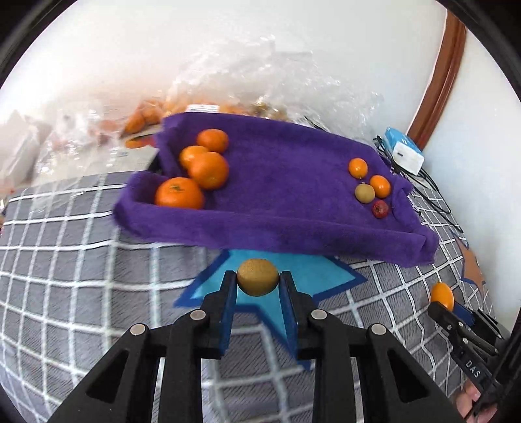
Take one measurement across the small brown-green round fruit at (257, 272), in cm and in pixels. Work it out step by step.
True span ≈ 2.3 cm
Edges: (257, 258), (257, 296)
Span in pixels = 296 − 258 = 38 px
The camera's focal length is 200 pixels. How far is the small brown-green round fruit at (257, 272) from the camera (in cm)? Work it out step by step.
Depth = focal length × true span ÷ span in pixels = 200 × 2.3 ÷ 38 = 12.1 cm
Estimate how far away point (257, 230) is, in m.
0.16
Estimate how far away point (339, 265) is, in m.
0.18
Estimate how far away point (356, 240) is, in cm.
17.0
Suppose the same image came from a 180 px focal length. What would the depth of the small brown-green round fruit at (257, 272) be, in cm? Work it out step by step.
Depth = focal length × true span ÷ span in pixels = 180 × 2.3 ÷ 38 = 10.9 cm
